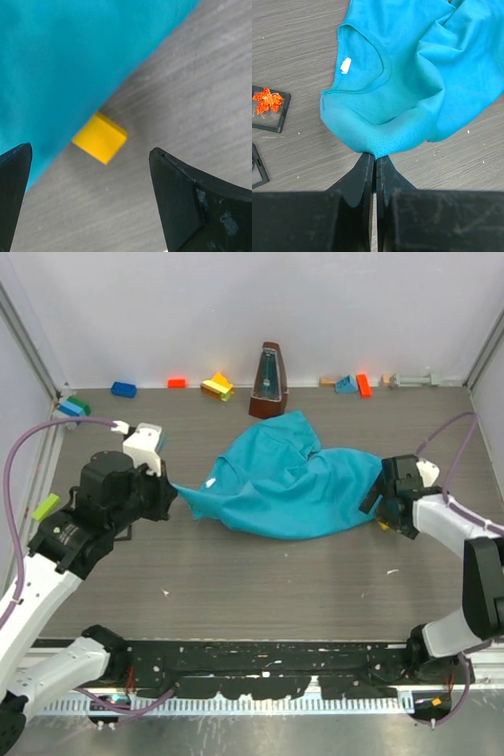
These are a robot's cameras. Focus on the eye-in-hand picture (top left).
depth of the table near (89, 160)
It's roughly 17.1 centimetres from the lens.
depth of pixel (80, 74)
It's roughly 14.5 centimetres from the lens.
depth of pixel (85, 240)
It's roughly 19.4 centimetres from the lens.
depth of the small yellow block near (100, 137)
It's roughly 15.1 centimetres from the lens.
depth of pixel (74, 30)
It's roughly 13.8 centimetres from the lens.
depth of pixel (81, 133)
It's roughly 15.1 centimetres from the lens.
